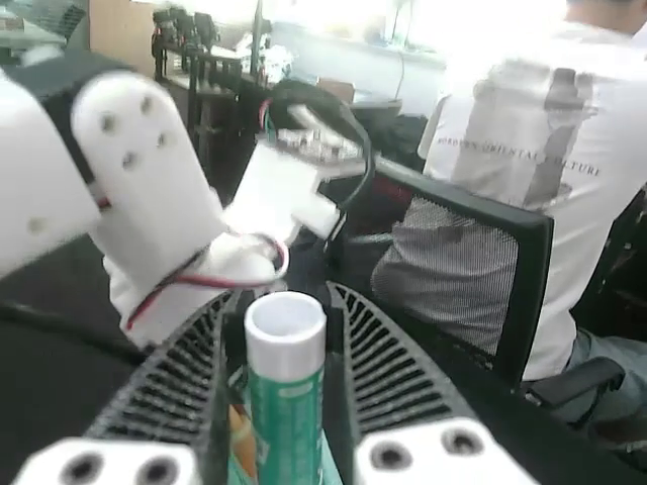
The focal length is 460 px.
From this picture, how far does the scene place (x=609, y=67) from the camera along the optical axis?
0.55m

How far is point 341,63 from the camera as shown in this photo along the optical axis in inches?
96.47

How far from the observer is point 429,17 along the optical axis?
2222 mm

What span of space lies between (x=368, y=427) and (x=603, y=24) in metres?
0.70

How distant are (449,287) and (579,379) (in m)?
0.28

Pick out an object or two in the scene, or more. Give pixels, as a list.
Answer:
- green glue stick [284,384]

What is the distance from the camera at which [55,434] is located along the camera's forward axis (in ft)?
1.15

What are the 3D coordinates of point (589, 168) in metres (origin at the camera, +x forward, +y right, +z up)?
(0.572, 0.338, 0.084)

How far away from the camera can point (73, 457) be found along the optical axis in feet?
0.24

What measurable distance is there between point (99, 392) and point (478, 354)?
0.49 meters

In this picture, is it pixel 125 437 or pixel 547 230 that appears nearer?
pixel 125 437

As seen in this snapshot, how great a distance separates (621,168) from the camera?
0.56 meters

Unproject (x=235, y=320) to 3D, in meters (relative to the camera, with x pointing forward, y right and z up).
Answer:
(0.118, -0.021, -0.022)

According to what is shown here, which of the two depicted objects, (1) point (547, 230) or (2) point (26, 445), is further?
(1) point (547, 230)

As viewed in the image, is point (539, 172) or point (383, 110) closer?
point (539, 172)

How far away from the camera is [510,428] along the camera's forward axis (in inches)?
17.73

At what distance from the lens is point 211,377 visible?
0.10 meters

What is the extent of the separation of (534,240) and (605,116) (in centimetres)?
20.3
